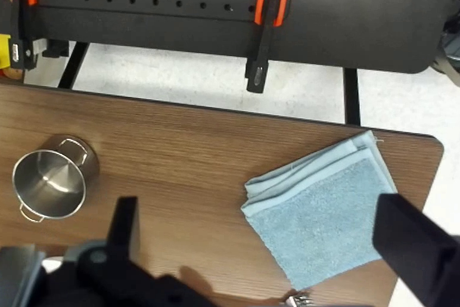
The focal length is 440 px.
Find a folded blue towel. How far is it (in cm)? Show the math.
Pixel: (320, 214)
Opposite edges: (261, 240), (394, 186)
Apparent span = sqrt((394 - 261)^2 + (240 - 186)^2) = 144 px
Actual span: about 17.4 cm
Depth = focal length * actual span / apparent span = 440 * 17.4 / 144 = 53.2 cm
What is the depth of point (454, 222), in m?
1.298
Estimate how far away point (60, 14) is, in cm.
50.3
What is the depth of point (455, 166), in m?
1.237
